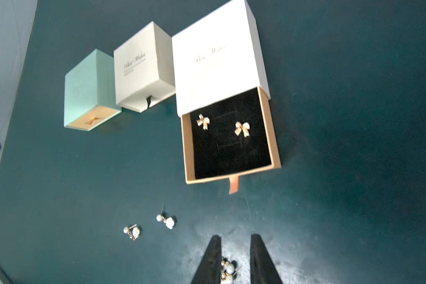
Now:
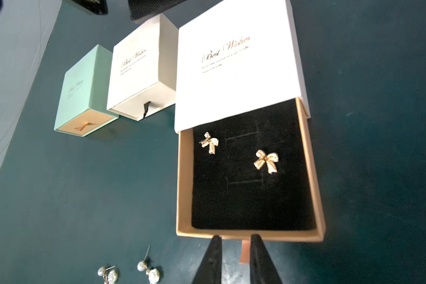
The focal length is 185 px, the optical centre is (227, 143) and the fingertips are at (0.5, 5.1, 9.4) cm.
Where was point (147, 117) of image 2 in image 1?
[149, 108]
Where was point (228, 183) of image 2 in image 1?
[218, 147]
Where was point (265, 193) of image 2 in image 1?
[242, 149]
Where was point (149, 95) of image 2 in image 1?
[151, 91]
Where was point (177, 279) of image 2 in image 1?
[188, 220]
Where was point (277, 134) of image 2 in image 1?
[248, 111]
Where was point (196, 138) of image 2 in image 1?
[193, 120]
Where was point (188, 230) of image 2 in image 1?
[194, 179]
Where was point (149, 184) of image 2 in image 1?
[156, 160]
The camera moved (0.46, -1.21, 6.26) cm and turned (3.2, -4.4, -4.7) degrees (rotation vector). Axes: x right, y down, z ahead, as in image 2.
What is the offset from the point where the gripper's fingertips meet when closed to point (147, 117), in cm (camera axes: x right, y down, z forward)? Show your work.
Same point in image 1: (149, 108)
Lens distortion: small
With the camera's turn undone = (149, 108) rotated by (-3.2, 4.4, 4.7) degrees = (168, 114)
Parallax in x = 168 - 147 = 21 px
Pixels from centre = 168 - 227 = -59 px
Depth = (focal length × move right - pixels from centre × move ahead) / parallax = (185 × 0.46 - (-59) × 6.26) / 21 = (85.1 - (-369.34)) / 21 = 454.44 / 21 = 21.6 cm
Right of the camera ≈ -9.3 cm
Down from the camera ≈ -2.8 cm
From the fingertips = (right, down, depth) - fingertips = (-9.3, -2.8, 21.6) - (0.5, 5.1, 9.4) = (-9.8, -7.9, 12.2) cm
If I closed now, would that point be between the fingertips? no
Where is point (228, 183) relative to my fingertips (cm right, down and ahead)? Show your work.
Same point in image 1: (218, 147)
Lens distortion: small
With the camera's turn undone = (218, 147) rotated by (-3.2, 4.4, 4.7) degrees = (231, 157)
Parallax in y = 157 - 183 = -26 px
Pixels from centre = 157 - 143 = 14 px
Depth = (focal length × move down - pixels from centre × move ahead) / parallax = (185 × (-1.21) - 14 × 6.26) / (-26) = (-223.85 - 87.64) / (-26) = -311.49 / (-26) = 12.0 cm
Right of the camera ≈ 0.1 cm
Down from the camera ≈ 2.4 cm
From the fingertips = (right, down, depth) - fingertips = (0.1, 2.4, 12.0) - (0.5, 5.1, 9.4) = (-0.4, -2.7, 2.6) cm
If I closed now, would that point be between the fingertips? no
